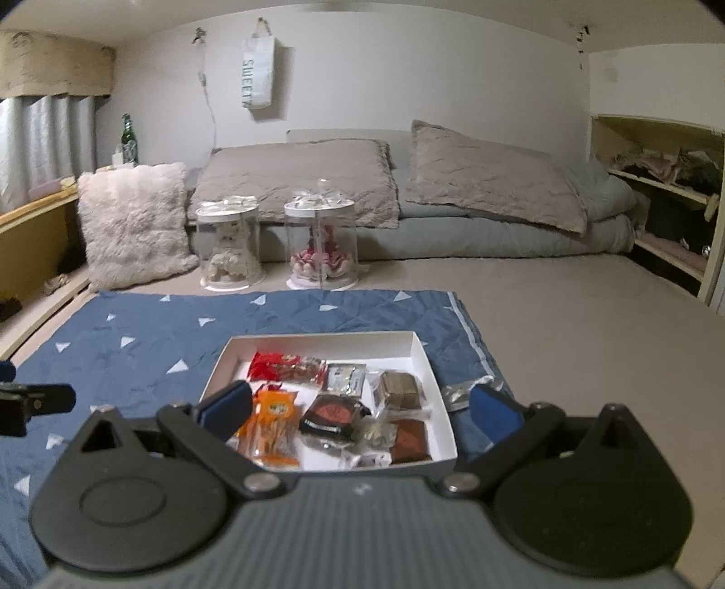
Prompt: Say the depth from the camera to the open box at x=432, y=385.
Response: 0.460 m

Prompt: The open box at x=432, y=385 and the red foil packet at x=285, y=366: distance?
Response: 0.228 m

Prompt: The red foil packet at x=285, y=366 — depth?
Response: 0.515 m

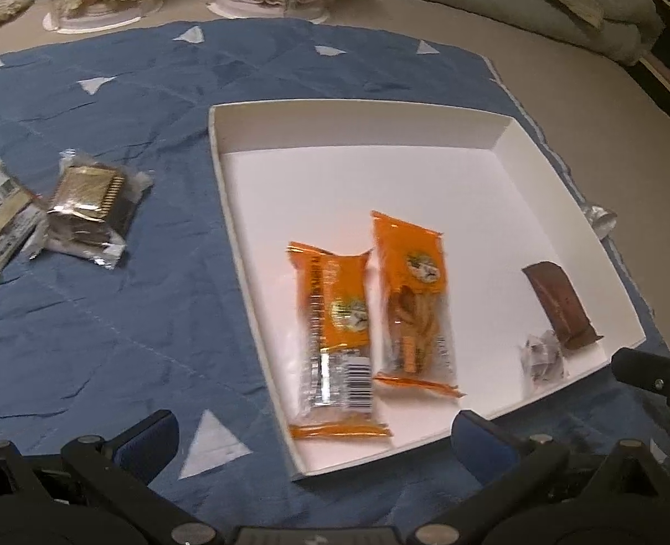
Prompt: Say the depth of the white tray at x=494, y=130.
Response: 0.421 m

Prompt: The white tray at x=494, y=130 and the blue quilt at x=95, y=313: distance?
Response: 0.424 m

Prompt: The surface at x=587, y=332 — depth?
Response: 0.326 m

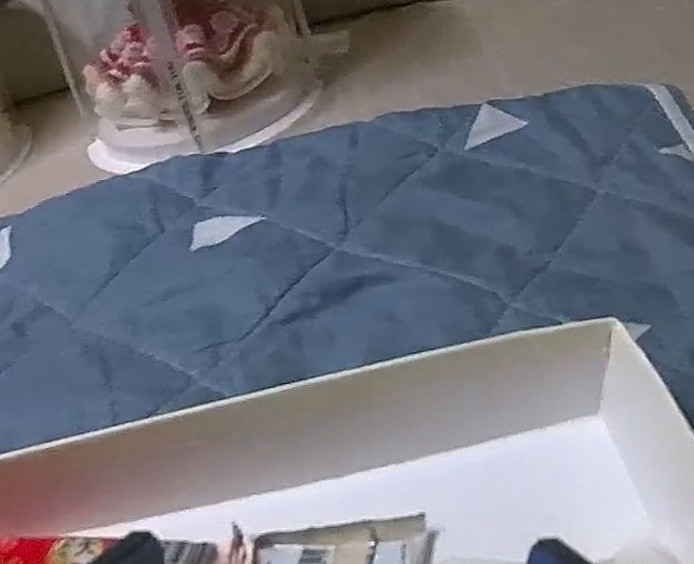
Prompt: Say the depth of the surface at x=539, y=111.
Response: 0.451 m

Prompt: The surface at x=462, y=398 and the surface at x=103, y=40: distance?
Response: 0.468 m

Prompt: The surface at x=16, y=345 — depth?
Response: 0.375 m

